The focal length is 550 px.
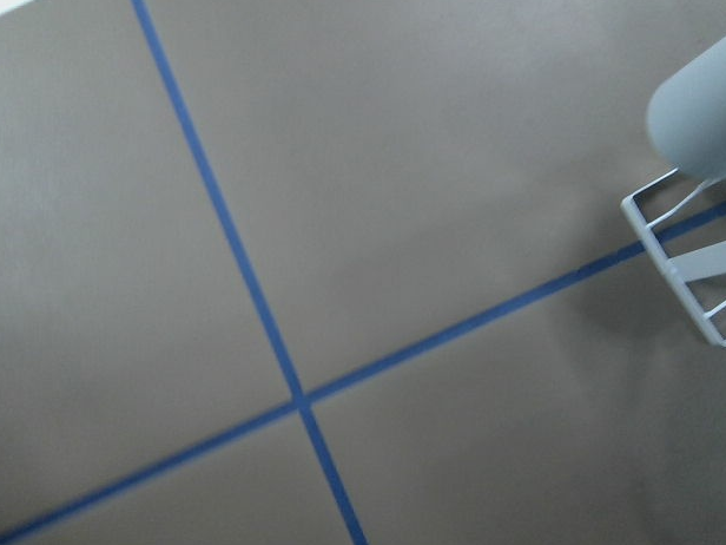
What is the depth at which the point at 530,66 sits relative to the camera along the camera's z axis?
0.445 metres

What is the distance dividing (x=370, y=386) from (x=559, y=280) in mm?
168

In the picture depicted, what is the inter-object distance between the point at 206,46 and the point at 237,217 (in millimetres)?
148

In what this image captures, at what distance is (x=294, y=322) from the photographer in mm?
429

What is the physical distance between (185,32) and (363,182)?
0.650 feet

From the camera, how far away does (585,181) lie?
0.433 metres

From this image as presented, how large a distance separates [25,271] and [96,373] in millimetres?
102

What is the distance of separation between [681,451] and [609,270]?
144mm

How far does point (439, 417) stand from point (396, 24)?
12.54 inches

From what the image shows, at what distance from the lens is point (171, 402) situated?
16.73 inches

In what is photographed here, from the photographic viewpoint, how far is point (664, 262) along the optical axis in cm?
42.0

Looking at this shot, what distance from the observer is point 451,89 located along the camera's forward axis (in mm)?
446

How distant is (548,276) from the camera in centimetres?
42.6

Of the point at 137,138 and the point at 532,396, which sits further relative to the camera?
the point at 137,138

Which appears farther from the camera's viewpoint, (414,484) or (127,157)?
(127,157)

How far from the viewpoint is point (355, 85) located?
0.449 metres

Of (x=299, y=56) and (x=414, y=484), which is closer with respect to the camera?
(x=414, y=484)

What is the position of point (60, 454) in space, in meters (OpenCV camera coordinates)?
(-0.235, 0.142, 0.423)

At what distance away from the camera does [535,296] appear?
42.3 cm

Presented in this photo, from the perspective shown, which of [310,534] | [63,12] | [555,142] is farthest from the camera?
[63,12]

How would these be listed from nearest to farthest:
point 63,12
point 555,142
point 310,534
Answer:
point 310,534 → point 555,142 → point 63,12

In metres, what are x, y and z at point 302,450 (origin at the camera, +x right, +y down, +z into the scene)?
(-0.046, 0.136, 0.417)

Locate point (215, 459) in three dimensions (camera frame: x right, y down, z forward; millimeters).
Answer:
(-114, 144, 419)
